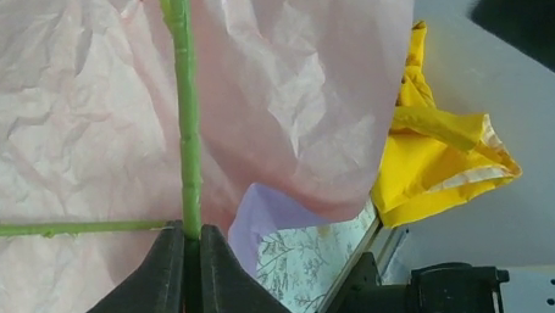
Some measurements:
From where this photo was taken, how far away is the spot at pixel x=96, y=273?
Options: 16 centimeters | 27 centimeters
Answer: 27 centimeters
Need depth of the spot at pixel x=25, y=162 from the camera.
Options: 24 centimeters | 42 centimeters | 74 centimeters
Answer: 24 centimeters
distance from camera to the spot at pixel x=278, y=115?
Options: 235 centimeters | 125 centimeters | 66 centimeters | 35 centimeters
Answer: 35 centimeters
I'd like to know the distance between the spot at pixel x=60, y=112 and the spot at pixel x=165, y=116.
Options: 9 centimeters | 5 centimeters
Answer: 9 centimeters
